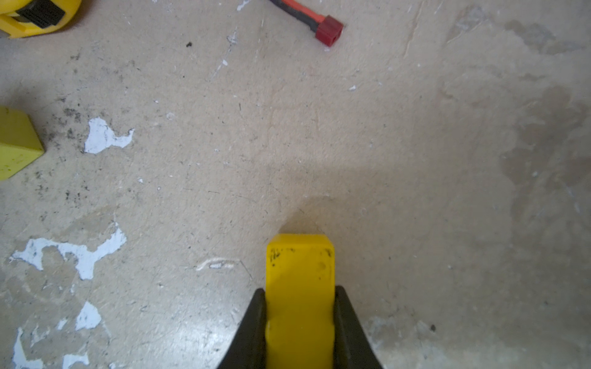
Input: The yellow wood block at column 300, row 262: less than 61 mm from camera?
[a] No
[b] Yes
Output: a
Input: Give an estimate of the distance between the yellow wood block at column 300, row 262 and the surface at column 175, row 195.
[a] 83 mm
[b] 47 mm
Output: a
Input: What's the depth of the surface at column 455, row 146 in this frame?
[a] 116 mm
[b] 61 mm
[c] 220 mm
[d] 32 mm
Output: a
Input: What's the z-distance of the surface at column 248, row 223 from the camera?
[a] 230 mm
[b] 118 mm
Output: b
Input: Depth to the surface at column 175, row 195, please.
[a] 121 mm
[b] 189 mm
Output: a
